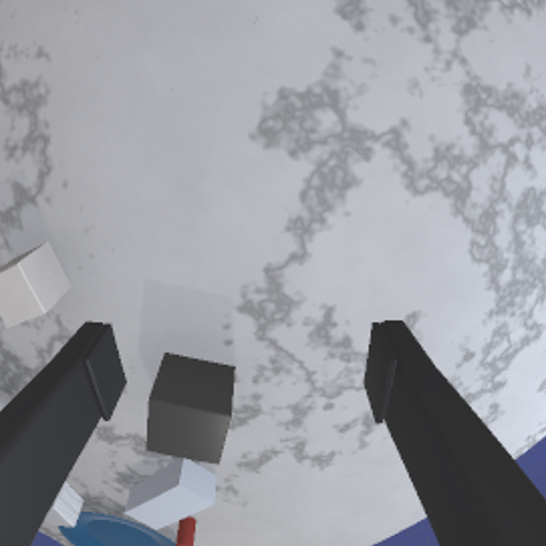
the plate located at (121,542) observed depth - 16.7 inches.
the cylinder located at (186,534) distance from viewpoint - 14.4 inches.
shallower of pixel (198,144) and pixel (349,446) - Pixel (198,144).
